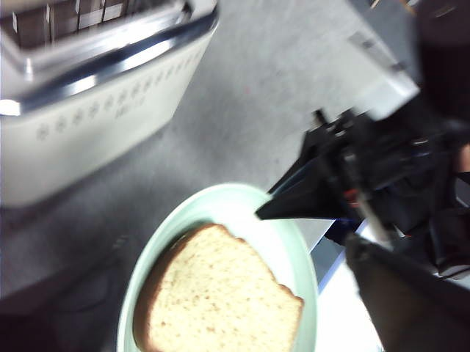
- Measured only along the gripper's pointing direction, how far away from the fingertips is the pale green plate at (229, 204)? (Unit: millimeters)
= 100
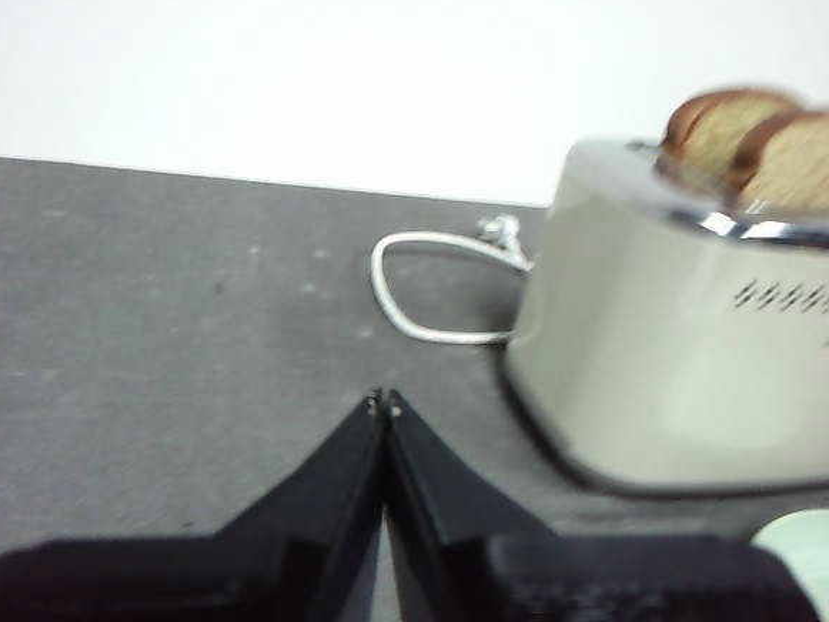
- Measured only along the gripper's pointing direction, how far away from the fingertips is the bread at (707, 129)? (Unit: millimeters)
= 287
